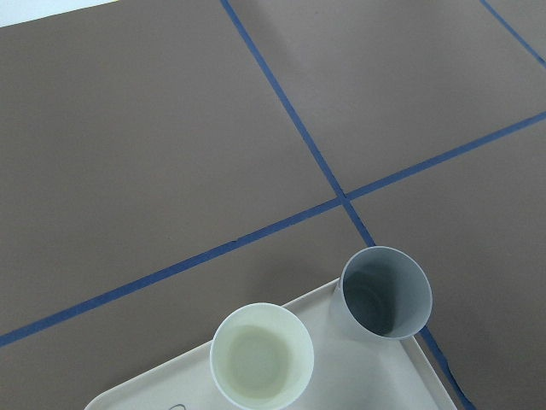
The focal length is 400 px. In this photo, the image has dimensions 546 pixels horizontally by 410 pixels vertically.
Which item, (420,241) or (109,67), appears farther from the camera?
(109,67)

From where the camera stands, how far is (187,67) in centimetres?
51.6

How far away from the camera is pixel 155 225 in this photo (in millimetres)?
419

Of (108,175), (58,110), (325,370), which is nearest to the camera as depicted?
(325,370)

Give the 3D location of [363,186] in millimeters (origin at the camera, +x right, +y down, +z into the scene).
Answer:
(106, -24, 465)

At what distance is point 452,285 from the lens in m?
0.423

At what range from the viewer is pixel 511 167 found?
1.632ft

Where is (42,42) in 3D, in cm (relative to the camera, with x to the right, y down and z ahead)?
(-29.9, -21.3, 51.0)

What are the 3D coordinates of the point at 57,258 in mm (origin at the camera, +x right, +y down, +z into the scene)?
(-214, 51, 393)

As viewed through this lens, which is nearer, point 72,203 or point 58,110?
point 72,203

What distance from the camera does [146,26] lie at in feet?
1.771

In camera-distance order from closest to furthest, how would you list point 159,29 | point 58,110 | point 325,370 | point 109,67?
1. point 325,370
2. point 58,110
3. point 109,67
4. point 159,29

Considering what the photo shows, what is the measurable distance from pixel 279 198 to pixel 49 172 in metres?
0.254

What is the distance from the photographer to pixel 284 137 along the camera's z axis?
1.584 ft

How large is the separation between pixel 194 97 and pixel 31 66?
206 mm

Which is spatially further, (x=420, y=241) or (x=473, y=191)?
(x=473, y=191)

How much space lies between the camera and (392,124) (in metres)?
0.508

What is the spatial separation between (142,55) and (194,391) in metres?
0.409

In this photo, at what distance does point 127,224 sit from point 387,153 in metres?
0.314

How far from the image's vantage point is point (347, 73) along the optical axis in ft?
1.770

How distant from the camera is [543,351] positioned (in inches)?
15.78

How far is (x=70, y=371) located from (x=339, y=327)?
9.87 inches

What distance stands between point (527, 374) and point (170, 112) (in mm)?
479
